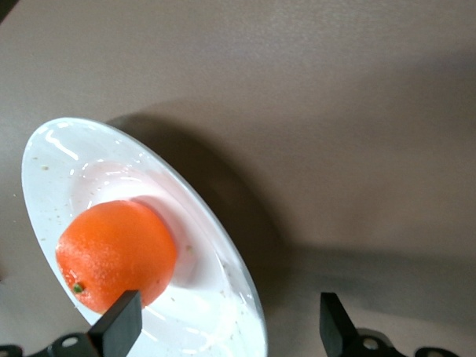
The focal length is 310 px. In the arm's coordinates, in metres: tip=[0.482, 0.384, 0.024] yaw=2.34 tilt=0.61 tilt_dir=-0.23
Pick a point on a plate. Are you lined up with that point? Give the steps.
Plate: at (205, 325)
Where the gripper would land if lowered straight down: (242, 288)
Offset right in the picture ~ -0.042 m
Offset up in the picture ~ -0.065 m
Picture right, in the arm's axes = (cos(yaw), sin(yaw)) = (cos(2.34), sin(2.34)) = (-0.696, 0.718)
Picture up, in the arm's axes = (-sin(yaw), cos(yaw)) = (-0.718, -0.696)
Move = offset right * picture right + offset up * picture up = -0.042 * (-0.696, 0.718) + (-0.065) * (-0.718, -0.696) = (0.076, 0.015) m
New position = tip + move = (0.482, 0.384) + (0.076, 0.015) = (0.558, 0.399) m
Distance to move = sqrt(0.076**2 + 0.015**2) = 0.077 m
Lined up (within 0.02 m)? 0.077 >= 0.02, so no
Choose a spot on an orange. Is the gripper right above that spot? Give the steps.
Orange: at (115, 249)
Where the gripper would land if lowered straight down: (242, 288)
Offset right in the picture ~ -0.067 m
Offset up in the picture ~ 0.020 m
Picture right, in the arm's axes = (cos(yaw), sin(yaw)) = (cos(2.34), sin(2.34)) = (-0.696, 0.718)
Picture up, in the arm's axes = (-sin(yaw), cos(yaw)) = (-0.718, -0.696)
Move = offset right * picture right + offset up * picture up = -0.067 * (-0.696, 0.718) + 0.020 * (-0.718, -0.696) = (0.032, -0.062) m
New position = tip + move = (0.482, 0.384) + (0.032, -0.062) = (0.514, 0.322) m
Distance to move = sqrt(0.032**2 + (-0.062)**2) = 0.070 m
Lined up (within 0.02 m)? 0.070 >= 0.02, so no
